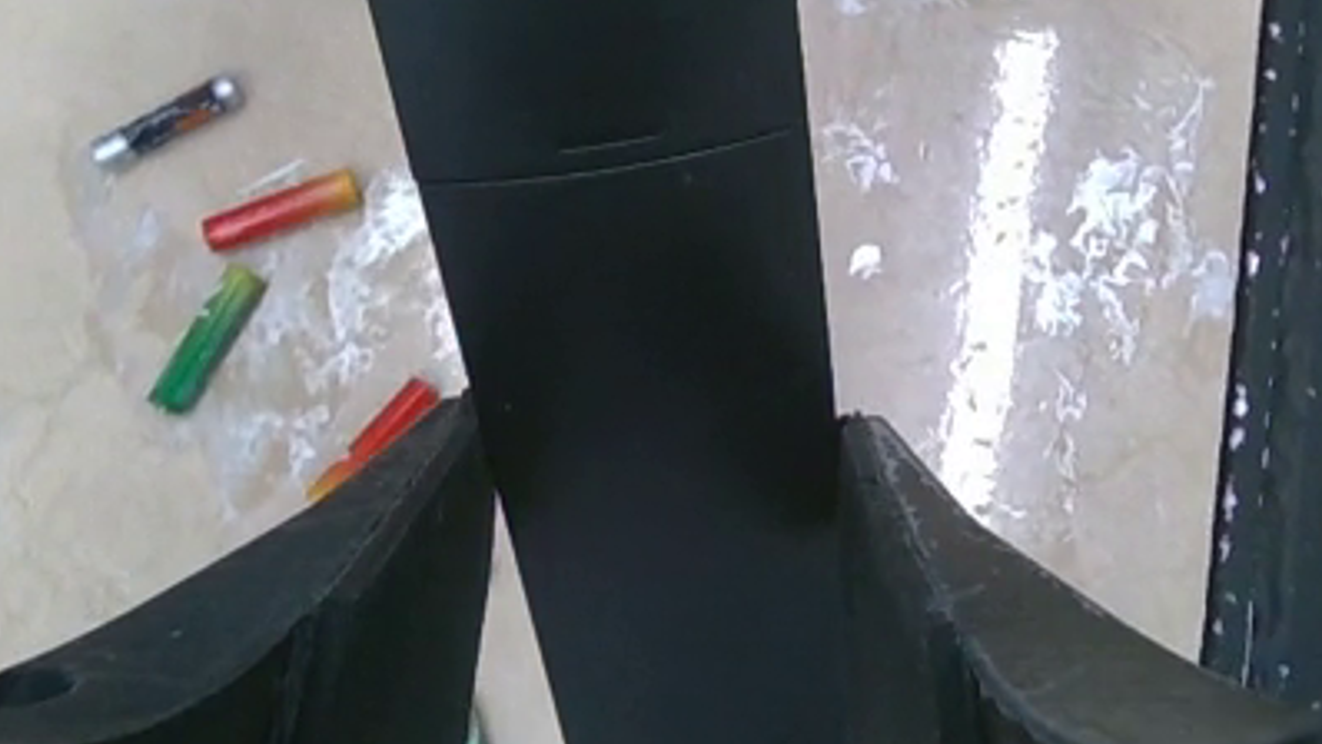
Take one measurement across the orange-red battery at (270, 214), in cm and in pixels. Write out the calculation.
Physical size ≈ 4.2 cm
Edges: (208, 236), (356, 185)
Size in the image = √((356 - 208)² + (236 - 185)²) = 157 px
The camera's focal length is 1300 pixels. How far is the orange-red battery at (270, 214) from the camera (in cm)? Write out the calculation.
Depth = focal length × physical size / size in the image = 1300 × 4.2 / 157 = 34.8 cm
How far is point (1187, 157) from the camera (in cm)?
37.9
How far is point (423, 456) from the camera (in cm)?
12.4
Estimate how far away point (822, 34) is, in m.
0.380
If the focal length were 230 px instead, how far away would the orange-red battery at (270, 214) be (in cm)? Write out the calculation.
Depth = focal length × physical size / size in the image = 230 × 4.2 / 157 = 6.2 cm
